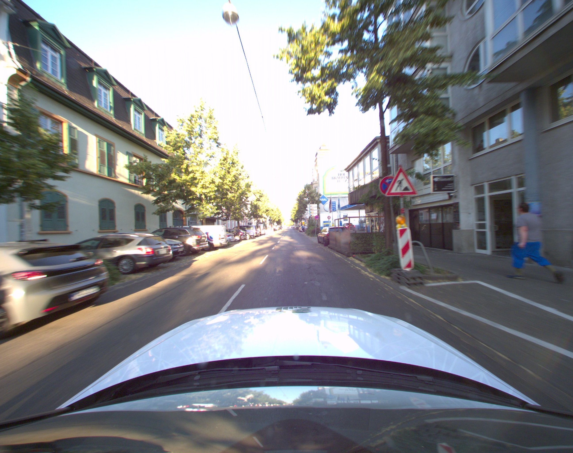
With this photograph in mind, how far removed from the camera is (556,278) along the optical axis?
4664 mm

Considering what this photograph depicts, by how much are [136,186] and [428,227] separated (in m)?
21.0

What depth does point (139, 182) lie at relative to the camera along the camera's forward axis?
1824 centimetres

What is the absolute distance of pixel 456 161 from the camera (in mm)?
9488

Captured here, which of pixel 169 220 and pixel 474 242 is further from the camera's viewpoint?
pixel 169 220

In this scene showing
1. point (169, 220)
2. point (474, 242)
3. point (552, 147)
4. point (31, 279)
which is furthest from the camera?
point (169, 220)

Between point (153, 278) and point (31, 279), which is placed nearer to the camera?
point (31, 279)

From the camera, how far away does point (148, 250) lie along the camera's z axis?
824 centimetres

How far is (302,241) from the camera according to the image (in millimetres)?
22064

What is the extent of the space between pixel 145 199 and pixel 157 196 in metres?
3.03

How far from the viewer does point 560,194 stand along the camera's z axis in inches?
247

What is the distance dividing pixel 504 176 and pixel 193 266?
41.7 feet

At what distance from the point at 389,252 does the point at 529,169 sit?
16.1 ft

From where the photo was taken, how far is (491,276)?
17.7 feet

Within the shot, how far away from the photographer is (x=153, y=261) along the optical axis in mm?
8194

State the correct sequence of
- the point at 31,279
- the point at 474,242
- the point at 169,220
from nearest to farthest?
1. the point at 31,279
2. the point at 474,242
3. the point at 169,220

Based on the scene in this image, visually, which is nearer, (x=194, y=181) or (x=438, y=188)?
(x=438, y=188)

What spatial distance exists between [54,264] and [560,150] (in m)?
12.6

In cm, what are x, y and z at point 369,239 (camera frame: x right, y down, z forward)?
(375, 67, 1023)

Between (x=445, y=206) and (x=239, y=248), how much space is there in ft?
44.5

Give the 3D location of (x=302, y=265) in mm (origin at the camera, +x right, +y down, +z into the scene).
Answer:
(480, 1564, 8549)

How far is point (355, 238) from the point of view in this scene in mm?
10209

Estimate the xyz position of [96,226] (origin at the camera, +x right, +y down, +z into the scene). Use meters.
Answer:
(-12.38, 0.07, 13.71)
